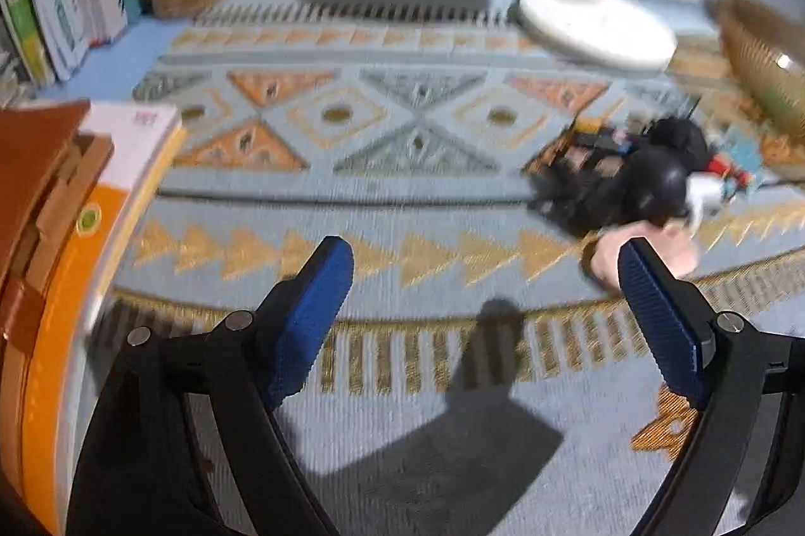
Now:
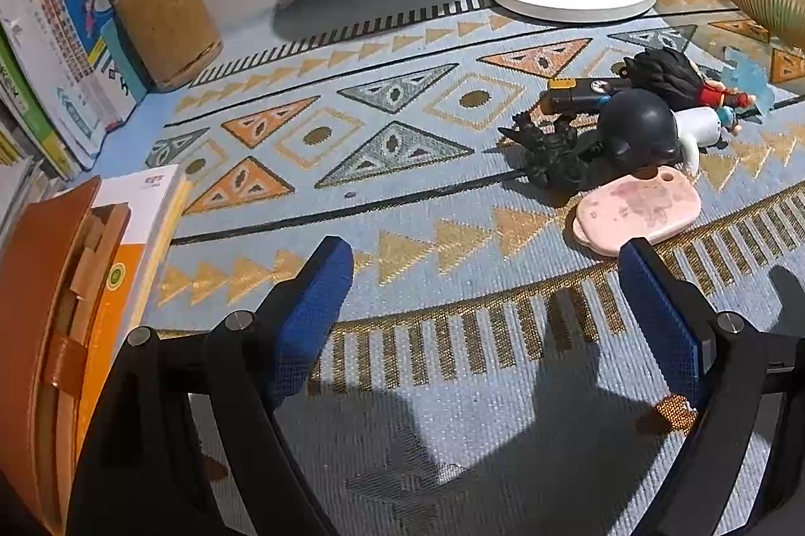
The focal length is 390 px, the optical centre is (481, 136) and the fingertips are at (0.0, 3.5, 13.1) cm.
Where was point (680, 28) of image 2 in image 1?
[688, 93]
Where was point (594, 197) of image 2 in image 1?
[611, 237]
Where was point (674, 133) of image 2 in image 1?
[685, 193]
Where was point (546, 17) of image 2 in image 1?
[571, 51]
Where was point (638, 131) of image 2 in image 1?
[661, 187]
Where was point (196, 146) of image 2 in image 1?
[195, 90]
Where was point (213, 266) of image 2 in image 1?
[206, 232]
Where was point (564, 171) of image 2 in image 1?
[593, 209]
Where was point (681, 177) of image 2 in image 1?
[682, 234]
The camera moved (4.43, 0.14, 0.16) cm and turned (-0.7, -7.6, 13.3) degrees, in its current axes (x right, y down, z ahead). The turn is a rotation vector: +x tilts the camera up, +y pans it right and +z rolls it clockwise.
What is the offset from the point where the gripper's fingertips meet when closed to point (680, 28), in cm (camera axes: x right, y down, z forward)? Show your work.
In image 1: (688, 93)
Lens distortion: large, but it has little effect on this depth
With the camera's turn undone = (688, 93) rotated by (0.7, 7.6, -13.3) degrees = (742, 28)
Parallax in x = 742 - 680 = 62 px
Pixels from centre = 742 - 481 = 261 px
Depth = (focal length * move right - pixels from centre * move ahead) / parallax = (390 * 4.43 - 261 * 0.16) / 62 = (1727.7 - 41.76) / 62 = 1685.94 / 62 = 27.2 cm
Right of the camera: about 15.7 cm
Down from the camera: about -8.6 cm
From the fingertips = (right, down, depth) - fingertips = (15.7, -8.6, 27.2) - (0.0, 3.5, 13.1) = (15.7, -12.1, 14.1) cm
Is that point where the fingertips would close? no
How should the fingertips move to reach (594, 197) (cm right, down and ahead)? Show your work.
In image 1: (611, 237)
Lens distortion: too large to triangulate
Depth by eye: about 15.7 cm
Right of the camera: about 4.7 cm
Down from the camera: about 2.5 cm
From the fingertips = (right, down, depth) - fingertips = (4.7, 2.5, 15.7) - (0.0, 3.5, 13.1) = (4.7, -1.0, 2.6) cm
Is that point where the fingertips would close? no
